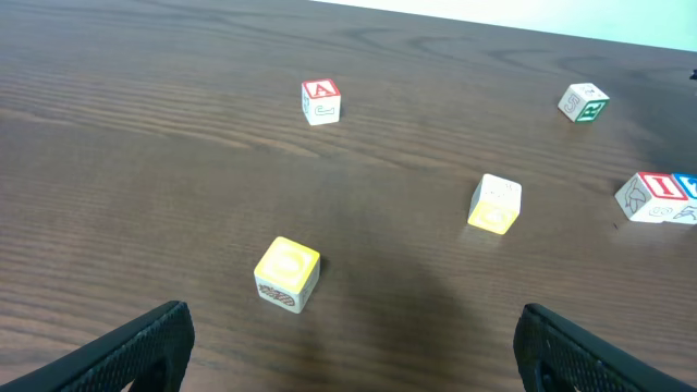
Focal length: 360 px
Input: Quick one: fingertip distance to the yellow block located at (x=286, y=265), in millimeters?
Output: 118 millimetres.
